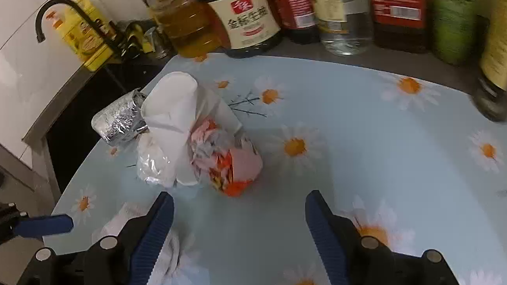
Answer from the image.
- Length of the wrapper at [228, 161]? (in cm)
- 5.7 centimetres
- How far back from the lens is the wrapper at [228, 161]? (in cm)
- 16.7 centimetres
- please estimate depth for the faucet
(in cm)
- 61.8 centimetres
